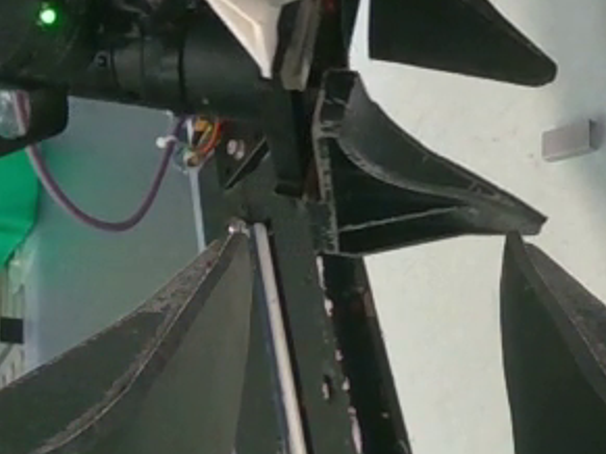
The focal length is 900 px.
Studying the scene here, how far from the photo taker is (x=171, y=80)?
1.023 ft

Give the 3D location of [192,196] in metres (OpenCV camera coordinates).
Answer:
(-0.082, -0.024, 0.692)

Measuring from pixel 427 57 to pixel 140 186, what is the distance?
1.514 feet

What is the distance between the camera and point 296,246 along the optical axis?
553mm

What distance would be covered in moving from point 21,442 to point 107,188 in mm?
799

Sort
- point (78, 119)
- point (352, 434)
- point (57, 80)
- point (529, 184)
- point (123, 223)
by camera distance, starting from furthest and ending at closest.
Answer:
point (78, 119) > point (123, 223) > point (352, 434) > point (529, 184) > point (57, 80)

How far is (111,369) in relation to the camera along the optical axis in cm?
9.3

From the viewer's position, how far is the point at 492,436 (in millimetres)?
392

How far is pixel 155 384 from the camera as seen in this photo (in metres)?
0.089

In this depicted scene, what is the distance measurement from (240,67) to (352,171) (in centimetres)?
5.2

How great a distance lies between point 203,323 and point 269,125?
205 mm

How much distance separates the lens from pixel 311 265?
1.763ft

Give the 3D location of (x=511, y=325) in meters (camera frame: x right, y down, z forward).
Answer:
(0.031, 0.014, 0.131)

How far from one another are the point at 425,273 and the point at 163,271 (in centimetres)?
31.2

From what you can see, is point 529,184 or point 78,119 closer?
point 529,184

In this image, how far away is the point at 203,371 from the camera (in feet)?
0.356

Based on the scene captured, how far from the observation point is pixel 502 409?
0.390 metres

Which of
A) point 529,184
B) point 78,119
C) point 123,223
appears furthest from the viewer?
point 78,119

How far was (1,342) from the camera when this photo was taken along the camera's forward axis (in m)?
0.982

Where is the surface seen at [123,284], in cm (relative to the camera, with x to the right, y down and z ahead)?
(-14.8, 4.6, 77.3)

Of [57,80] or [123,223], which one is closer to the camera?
[57,80]

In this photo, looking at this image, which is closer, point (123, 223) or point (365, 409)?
point (365, 409)

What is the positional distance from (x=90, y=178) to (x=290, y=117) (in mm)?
642
